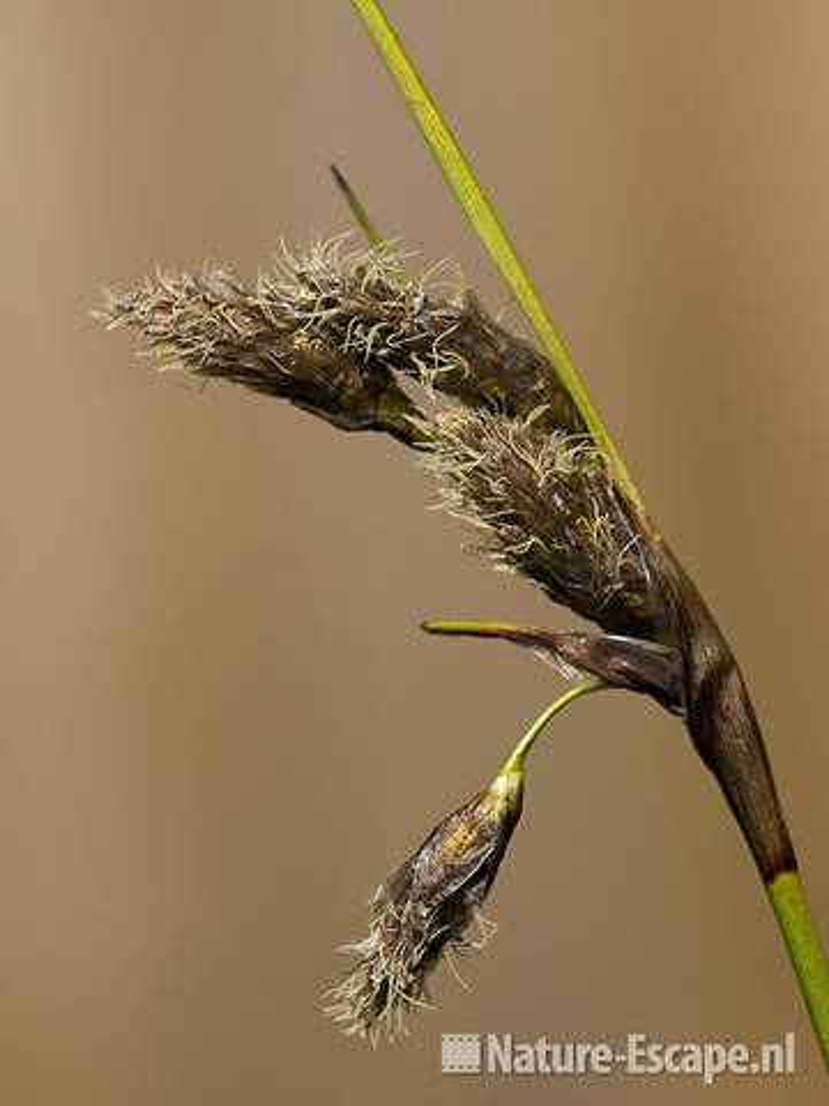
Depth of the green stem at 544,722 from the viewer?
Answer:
9.9cm
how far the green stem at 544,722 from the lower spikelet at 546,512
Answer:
1.1cm
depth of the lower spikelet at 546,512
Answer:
9.3cm
